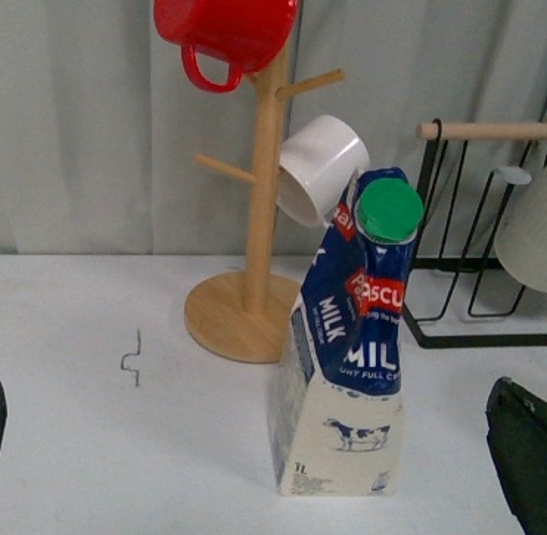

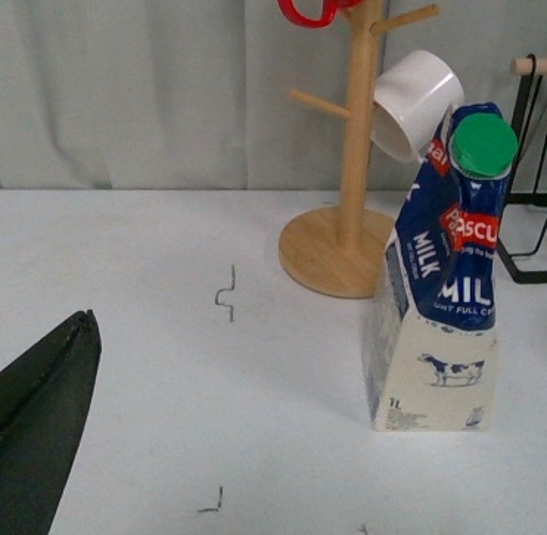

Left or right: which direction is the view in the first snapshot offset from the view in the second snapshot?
right

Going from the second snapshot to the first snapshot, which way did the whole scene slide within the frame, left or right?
left

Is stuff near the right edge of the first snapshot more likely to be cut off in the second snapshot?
yes

